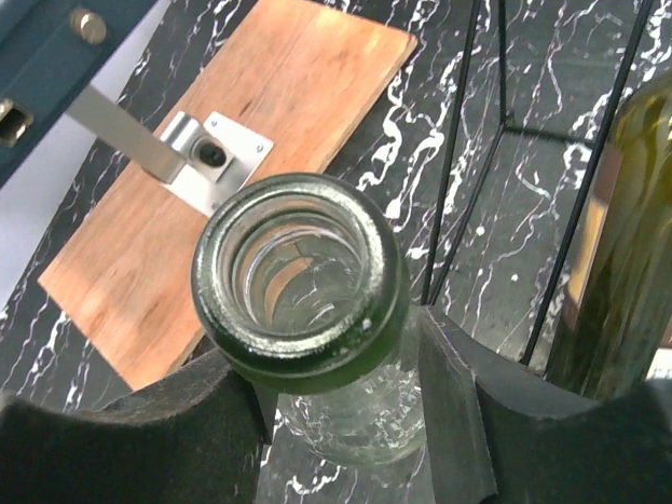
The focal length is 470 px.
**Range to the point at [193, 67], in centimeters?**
approximately 59.2 centimeters

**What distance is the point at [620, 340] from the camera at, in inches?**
approximately 9.2 inches

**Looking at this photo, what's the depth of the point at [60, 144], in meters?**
approximately 0.596 meters

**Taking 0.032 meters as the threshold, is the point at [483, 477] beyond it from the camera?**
yes

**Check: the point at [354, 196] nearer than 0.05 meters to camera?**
no

